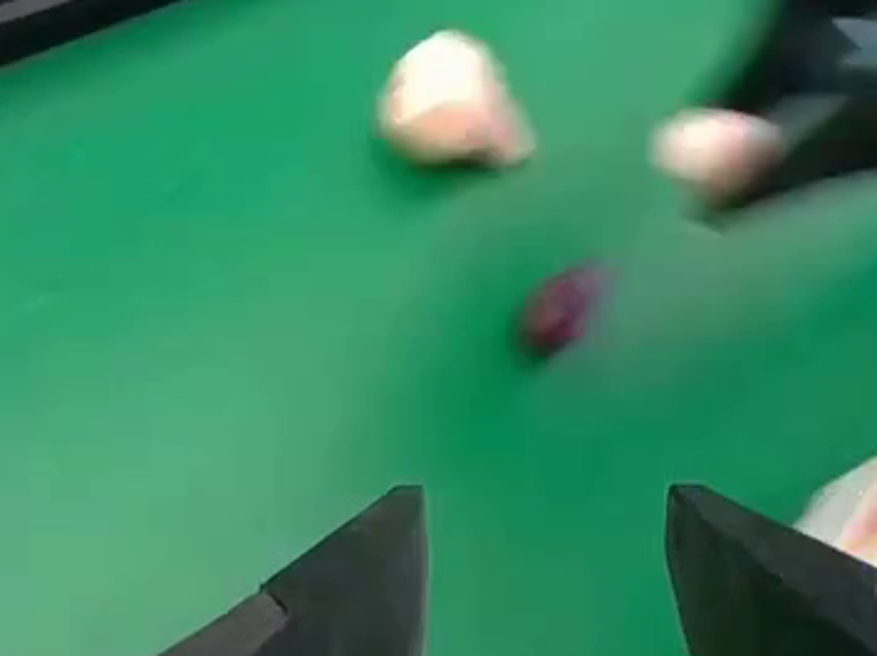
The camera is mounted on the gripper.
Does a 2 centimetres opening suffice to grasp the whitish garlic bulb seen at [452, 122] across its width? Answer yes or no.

no

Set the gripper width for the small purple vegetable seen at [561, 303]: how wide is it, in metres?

Just about 0.024 metres.

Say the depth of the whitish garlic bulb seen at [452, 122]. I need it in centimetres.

Looks like 31.6 centimetres.

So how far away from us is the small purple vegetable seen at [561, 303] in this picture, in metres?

0.307 metres.

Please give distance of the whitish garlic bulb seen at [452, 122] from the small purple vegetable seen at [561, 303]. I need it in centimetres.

Approximately 8.4 centimetres.

